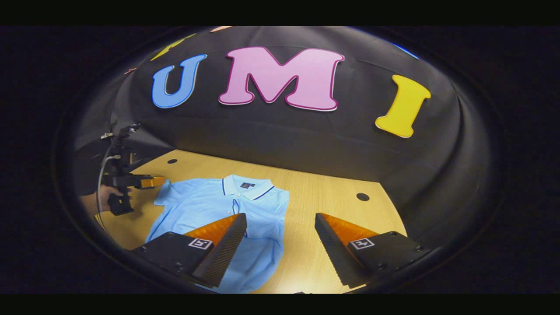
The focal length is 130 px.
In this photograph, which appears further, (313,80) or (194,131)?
(194,131)

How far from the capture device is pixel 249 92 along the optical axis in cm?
35.3

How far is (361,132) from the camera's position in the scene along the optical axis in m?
0.379

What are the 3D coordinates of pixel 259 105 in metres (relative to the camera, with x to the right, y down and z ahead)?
(-0.069, -0.233, 0.385)

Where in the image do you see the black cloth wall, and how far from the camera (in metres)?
(280, 131), 0.451 metres

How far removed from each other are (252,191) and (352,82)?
1.708 ft

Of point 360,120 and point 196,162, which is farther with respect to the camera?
point 196,162

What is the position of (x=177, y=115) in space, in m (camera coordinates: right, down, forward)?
(-0.549, -0.319, 0.465)

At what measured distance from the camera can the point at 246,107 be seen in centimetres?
39.6

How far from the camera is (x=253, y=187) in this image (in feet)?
1.459

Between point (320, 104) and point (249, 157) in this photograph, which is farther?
point (249, 157)

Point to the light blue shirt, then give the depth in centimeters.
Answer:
[218, 205], 34.7 centimeters

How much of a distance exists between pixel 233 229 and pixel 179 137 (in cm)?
77.0

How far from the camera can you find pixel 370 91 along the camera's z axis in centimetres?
25.5

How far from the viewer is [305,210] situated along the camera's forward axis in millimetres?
389

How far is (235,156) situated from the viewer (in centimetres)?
59.1

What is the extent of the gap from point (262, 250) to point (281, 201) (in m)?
0.194

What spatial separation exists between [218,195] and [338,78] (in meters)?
0.559

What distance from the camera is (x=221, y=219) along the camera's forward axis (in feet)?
0.399

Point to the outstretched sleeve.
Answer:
(168,192)
